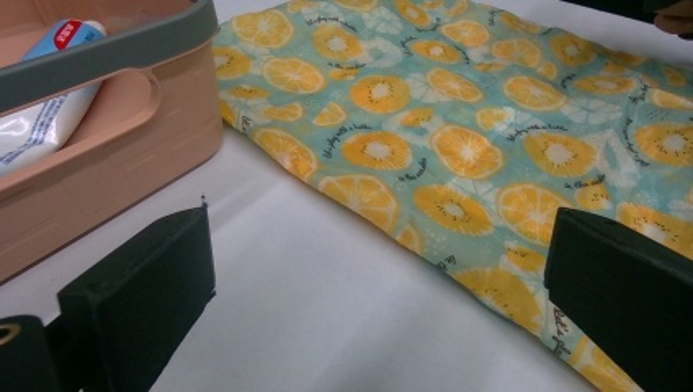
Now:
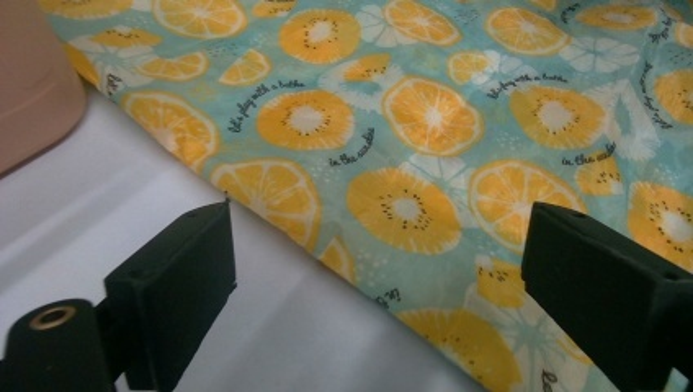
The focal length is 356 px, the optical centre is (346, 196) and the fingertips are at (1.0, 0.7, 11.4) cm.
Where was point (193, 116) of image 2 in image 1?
[300, 145]
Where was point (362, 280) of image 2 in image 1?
[428, 250]
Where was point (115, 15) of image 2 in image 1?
[239, 77]
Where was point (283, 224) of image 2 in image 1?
[371, 215]
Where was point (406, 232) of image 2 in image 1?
[456, 222]
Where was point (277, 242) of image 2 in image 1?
[365, 228]
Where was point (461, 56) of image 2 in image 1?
[486, 110]
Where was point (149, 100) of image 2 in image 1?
[271, 133]
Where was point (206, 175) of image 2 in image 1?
[314, 183]
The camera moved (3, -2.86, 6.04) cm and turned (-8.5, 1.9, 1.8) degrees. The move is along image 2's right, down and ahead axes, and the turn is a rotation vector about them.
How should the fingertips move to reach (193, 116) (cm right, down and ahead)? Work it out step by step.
Match in image 1: (300, 145)
Lens distortion: small
Without the rotation = (300, 145) rotated by (8.5, -1.9, -1.8) degrees = (284, 91)
Shift in x = 284 - 193 = 91 px
Pixels from centre = 284 - 346 = -62 px
Depth = (focal length * move right - pixels from centre * move ahead) / shift = (356 * 3 - (-62) * 6.04) / 91 = (1068 - (-374.48)) / 91 = 1442.48 / 91 = 15.9 cm
Right of the camera = (x - centre x) * depth / focal length = (193 - 346) * 15.9 / 356 = -6.8 cm
Down from the camera = (y - centre y) * depth / focal length = (116 - 196) * 15.9 / 356 = -3.6 cm
From the fingertips = (right, down, depth) - fingertips = (-6.8, -3.6, 15.9) - (1.0, 0.7, 11.4) = (-7.8, -4.3, 4.5) cm
Would the fingertips close on that exact spot? no
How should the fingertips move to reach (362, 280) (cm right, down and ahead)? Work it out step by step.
Match in image 1: (428, 250)
Lens distortion: small
Without the rotation = (428, 250) rotated by (8.5, -1.9, -1.8) degrees = (416, 194)
Shift in y = 194 - 280 = -86 px
Pixels from centre = 194 - 196 = -2 px
Depth = (focal length * move down - pixels from centre * move ahead) / shift = (356 * (-2.86) - (-2) * 6.04) / (-86) = (-1018.16 - (-12.08)) / (-86) = -1006.08 / (-86) = 11.7 cm
Right of the camera = (x - centre x) * depth / focal length = (362 - 346) * 11.7 / 356 = 0.5 cm
Down from the camera = (y - centre y) * depth / focal length = (280 - 196) * 11.7 / 356 = 2.8 cm
From the fingertips = (right, down, depth) - fingertips = (0.5, 2.8, 11.7) - (1.0, 0.7, 11.4) = (-0.5, 2.1, 0.3) cm
Would the fingertips close on that exact spot? no
